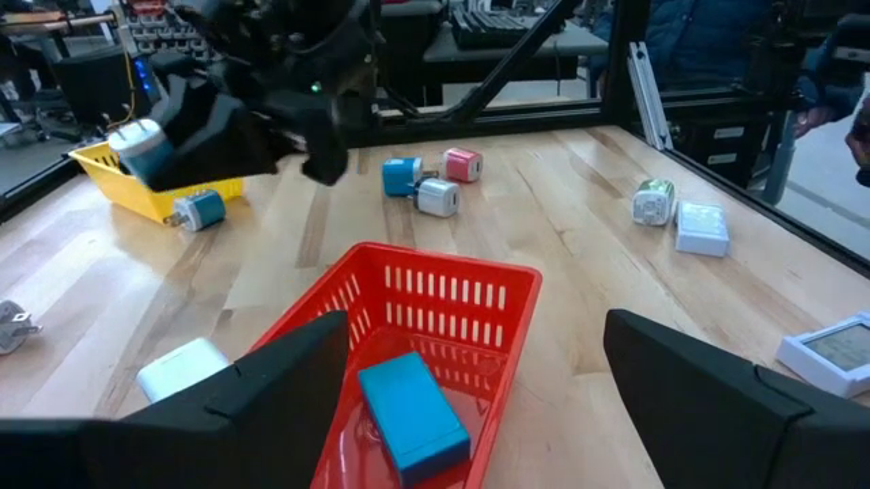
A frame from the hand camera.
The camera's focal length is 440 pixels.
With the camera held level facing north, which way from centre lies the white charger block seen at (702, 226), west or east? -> east
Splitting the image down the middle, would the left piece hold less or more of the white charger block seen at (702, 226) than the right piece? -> less
